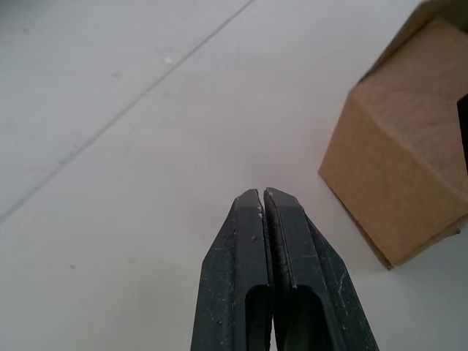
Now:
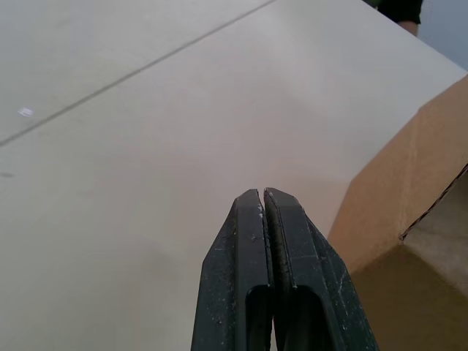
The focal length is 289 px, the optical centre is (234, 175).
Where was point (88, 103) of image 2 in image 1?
[189, 57]
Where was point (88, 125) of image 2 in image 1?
[192, 71]
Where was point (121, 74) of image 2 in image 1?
[207, 32]
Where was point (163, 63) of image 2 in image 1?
[235, 16]
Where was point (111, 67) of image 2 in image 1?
[199, 29]
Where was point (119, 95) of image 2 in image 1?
[208, 48]
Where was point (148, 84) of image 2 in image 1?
[226, 35]
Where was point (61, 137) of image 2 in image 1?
[177, 81]
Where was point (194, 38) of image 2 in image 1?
out of view
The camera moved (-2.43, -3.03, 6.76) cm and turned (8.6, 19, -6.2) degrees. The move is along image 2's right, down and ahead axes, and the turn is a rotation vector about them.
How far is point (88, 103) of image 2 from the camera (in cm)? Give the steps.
In image 1: (189, 57)
Lens distortion: small
Corrected for the turn = (189, 57) rotated by (-8.6, -19, 6.2) degrees = (99, 86)
Shift in y = 86 - 103 = -17 px
Pixels from centre = 86 - 175 = -89 px
Depth = (focal length * move down - pixels from centre * move ahead) / shift = (289 * (-3.03) - (-89) * 6.76) / (-17) = (-875.67 - (-601.64)) / (-17) = -274.03 / (-17) = 16.1 cm
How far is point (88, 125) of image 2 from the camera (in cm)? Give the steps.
In image 1: (192, 71)
Lens distortion: small
Corrected for the turn = (192, 71) rotated by (-8.6, -19, 6.2) degrees = (100, 101)
Shift in y = 101 - 125 = -24 px
Pixels from centre = 101 - 175 = -74 px
Depth = (focal length * move down - pixels from centre * move ahead) / shift = (289 * (-3.03) - (-74) * 6.76) / (-24) = (-875.67 - (-500.24)) / (-24) = -375.43 / (-24) = 15.6 cm
